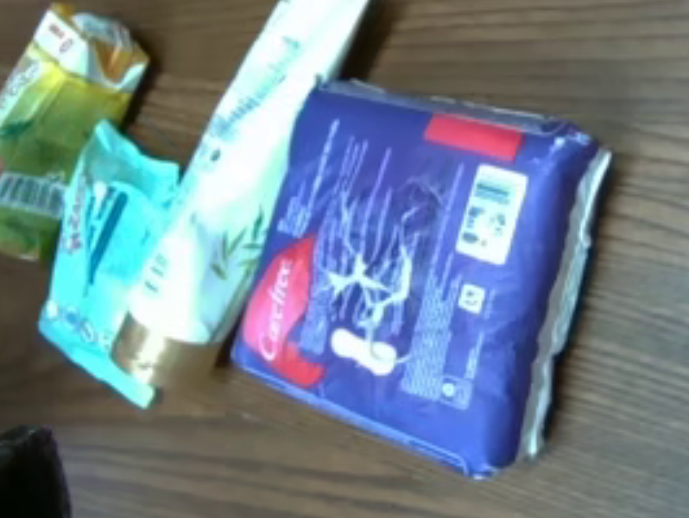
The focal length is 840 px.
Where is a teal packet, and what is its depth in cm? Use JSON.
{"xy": [120, 192], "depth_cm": 42.4}
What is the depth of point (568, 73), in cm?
35.5
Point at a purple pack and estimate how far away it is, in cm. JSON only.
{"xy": [426, 255], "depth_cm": 30.7}
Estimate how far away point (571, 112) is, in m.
0.352
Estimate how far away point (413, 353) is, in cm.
30.6
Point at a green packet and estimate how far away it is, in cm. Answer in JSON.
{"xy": [79, 71], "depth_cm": 42.8}
